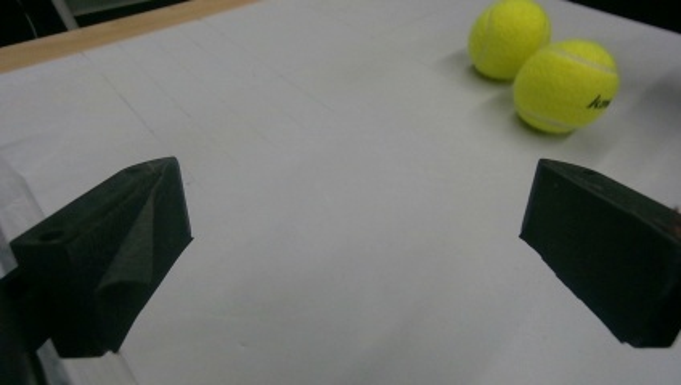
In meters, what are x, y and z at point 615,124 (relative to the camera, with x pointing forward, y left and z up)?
(0.295, -0.235, 0.059)

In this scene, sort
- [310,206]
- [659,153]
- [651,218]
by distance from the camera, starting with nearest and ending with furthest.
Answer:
[651,218], [310,206], [659,153]

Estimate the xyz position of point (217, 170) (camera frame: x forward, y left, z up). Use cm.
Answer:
(23.9, 8.4, 1.5)

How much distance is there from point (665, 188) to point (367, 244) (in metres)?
0.22

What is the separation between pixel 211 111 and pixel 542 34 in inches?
10.96

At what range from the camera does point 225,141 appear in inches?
10.13

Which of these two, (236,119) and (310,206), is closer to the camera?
(310,206)

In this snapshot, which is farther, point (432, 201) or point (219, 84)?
point (219, 84)

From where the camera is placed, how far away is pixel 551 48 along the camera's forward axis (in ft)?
0.81

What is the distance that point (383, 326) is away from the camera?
175 mm

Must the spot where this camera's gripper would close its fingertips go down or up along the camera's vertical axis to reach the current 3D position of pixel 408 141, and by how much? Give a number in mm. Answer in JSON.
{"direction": "up", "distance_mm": 34}

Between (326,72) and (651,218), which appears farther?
(326,72)

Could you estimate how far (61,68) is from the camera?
311 millimetres

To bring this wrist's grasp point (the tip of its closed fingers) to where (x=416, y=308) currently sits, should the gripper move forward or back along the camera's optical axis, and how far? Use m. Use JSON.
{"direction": "forward", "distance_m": 0.074}

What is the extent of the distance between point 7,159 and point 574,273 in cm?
32.3

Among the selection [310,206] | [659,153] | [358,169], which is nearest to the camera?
[310,206]

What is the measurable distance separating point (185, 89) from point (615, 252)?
314mm

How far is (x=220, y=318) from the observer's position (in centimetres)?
17.3

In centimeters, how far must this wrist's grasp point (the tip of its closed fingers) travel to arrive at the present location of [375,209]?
11.8

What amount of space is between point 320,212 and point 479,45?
0.21 meters

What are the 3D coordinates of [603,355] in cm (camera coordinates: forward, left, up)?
(17.0, -12.9, -8.0)

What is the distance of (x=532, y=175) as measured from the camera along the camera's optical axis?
25.0cm

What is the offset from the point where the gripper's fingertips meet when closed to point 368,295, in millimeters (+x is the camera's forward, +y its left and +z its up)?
(77, -10, -59)

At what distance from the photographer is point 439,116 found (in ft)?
0.95

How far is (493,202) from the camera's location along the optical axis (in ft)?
0.76

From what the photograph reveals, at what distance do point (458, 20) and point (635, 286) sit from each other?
0.43 metres

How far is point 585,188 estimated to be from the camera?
0.238 feet
